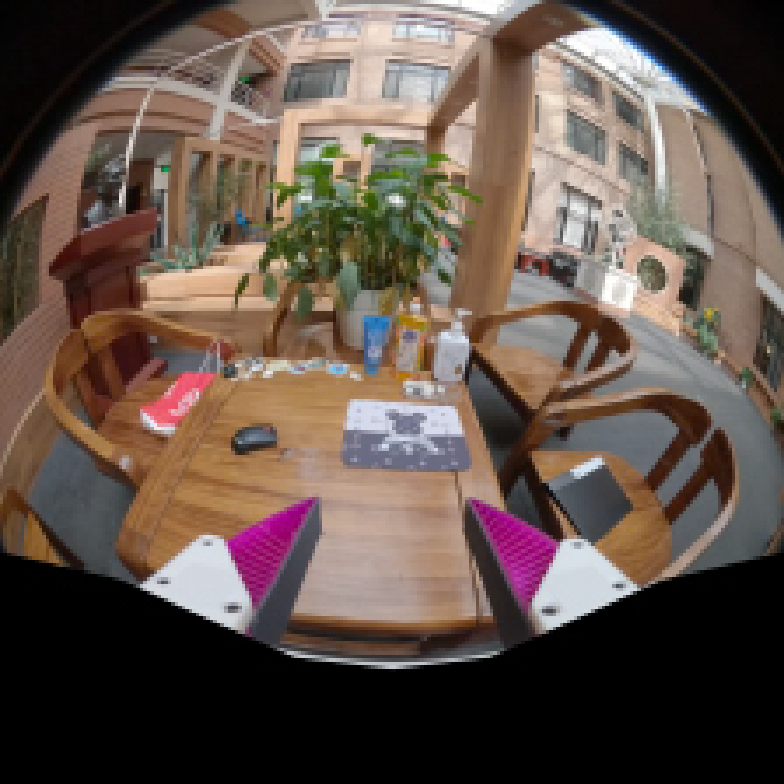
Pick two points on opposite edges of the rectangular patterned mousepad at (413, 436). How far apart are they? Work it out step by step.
Actual size: about 25.1 cm
Edge pixels: (345, 432), (464, 439)
Size in the image = sqrt((464 - 345)^2 + (439 - 432)^2) = 119 px
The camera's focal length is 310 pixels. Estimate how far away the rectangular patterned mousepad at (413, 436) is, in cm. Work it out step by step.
Depth = focal length * actual size / size in the image = 310 * 25.1 / 119 = 65.4 cm
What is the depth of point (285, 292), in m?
1.25
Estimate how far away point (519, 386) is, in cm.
120.2
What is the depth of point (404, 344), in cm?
76.9
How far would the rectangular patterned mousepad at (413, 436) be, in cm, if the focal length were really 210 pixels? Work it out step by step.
Depth = focal length * actual size / size in the image = 210 * 25.1 / 119 = 44.3 cm
